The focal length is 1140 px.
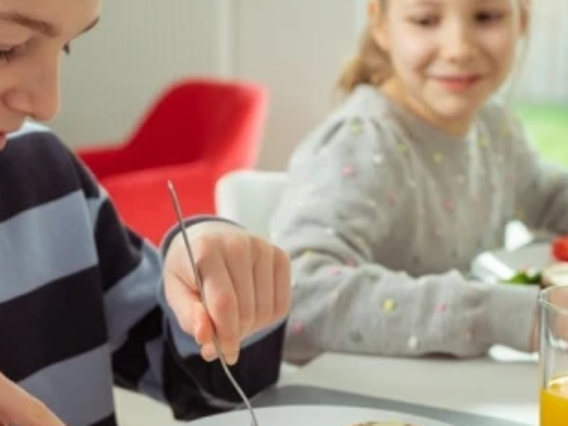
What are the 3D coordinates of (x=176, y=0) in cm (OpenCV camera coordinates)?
(-43, -84, 459)

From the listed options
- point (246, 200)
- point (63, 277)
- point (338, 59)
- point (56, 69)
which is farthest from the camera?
point (338, 59)

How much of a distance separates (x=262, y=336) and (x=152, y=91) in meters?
3.71

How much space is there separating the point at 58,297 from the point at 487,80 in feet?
2.78

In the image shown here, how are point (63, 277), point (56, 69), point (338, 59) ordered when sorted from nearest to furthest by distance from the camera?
1. point (56, 69)
2. point (63, 277)
3. point (338, 59)

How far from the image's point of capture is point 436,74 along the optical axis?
1753mm

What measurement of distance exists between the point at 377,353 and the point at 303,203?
0.31m

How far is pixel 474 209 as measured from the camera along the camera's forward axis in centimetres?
186

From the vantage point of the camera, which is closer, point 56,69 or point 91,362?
point 56,69

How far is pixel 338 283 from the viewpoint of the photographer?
1.31m

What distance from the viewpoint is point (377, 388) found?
1.15 m

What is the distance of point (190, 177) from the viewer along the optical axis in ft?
11.3

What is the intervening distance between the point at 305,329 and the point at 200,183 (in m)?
2.19

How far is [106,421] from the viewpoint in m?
1.28

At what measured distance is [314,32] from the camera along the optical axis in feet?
14.3

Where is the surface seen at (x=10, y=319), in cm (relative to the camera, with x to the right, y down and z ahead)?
(-28, 11, 116)

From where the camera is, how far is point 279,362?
1198 millimetres

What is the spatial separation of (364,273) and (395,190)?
1.16ft

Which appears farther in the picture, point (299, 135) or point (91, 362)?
point (299, 135)

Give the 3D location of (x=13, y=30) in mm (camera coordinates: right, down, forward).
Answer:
(-212, -143, 906)

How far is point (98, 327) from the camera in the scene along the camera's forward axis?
1267mm

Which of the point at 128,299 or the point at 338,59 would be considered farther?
the point at 338,59

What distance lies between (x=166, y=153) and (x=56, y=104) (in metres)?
2.96
